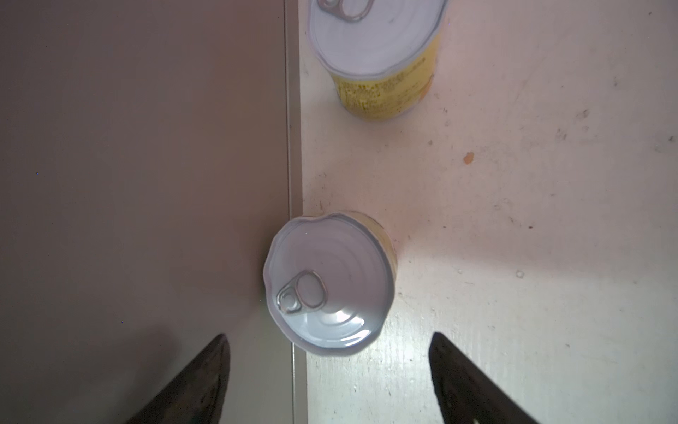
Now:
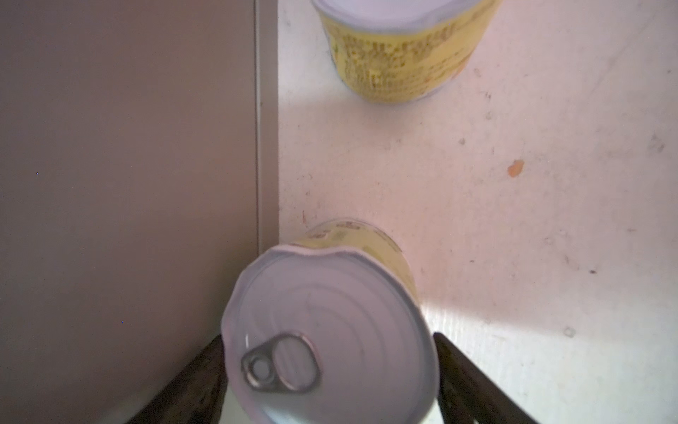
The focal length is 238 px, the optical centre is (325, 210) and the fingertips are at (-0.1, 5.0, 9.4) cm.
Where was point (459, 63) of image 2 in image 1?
[420, 91]
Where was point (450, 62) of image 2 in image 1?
[411, 91]
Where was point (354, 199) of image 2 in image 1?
[357, 188]
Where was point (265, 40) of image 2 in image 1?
[292, 84]
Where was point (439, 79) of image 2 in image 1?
[408, 102]
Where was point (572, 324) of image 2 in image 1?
[521, 268]
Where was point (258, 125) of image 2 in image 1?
[288, 141]
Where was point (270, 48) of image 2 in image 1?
[295, 88]
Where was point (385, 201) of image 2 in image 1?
[380, 188]
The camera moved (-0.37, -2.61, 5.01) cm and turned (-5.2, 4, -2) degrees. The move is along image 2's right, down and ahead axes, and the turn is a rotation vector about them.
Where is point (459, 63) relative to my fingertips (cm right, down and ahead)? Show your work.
In image 1: (420, 91)
Lens distortion: small
With the camera's turn undone = (420, 91) rotated by (5.2, -4, 2) degrees = (410, 70)
Parallax in x = 410 − 459 = -49 px
Pixels from centre = 410 − 325 = 85 px
Depth = (focal length × move right − pixels from centre × move ahead) / parallax = (238 × (-0.37) − 85 × 5.01) / (-49) = (-88.06 − 425.85) / (-49) = -513.91 / (-49) = 10.5 cm
Right of the camera ≈ 6.0 cm
Down from the camera ≈ -6.1 cm
From the fingertips = (right, down, depth) − fingertips = (6.0, -6.1, 10.5) − (-0.1, 5.0, 9.4) = (6.1, -11.1, 1.1) cm
Between the fingers? no
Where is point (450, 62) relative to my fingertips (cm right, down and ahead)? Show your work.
In image 1: (411, 91)
Lens distortion: small
With the camera's turn undone = (411, 91) rotated by (5.2, -4, 2) degrees = (401, 69)
Parallax in x = 401 − 450 = -49 px
Pixels from centre = 401 − 325 = 76 px
Depth = (focal length × move right − pixels from centre × move ahead) / parallax = (238 × (-0.37) − 76 × 5.01) / (-49) = (-88.06 − 380.76) / (-49) = -468.82 / (-49) = 9.6 cm
Right of the camera ≈ 5.1 cm
Down from the camera ≈ -5.6 cm
From the fingertips = (right, down, depth) − fingertips = (5.1, -5.6, 9.6) − (-0.1, 5.0, 9.4) = (5.2, -10.6, 0.2) cm
Between the fingers? no
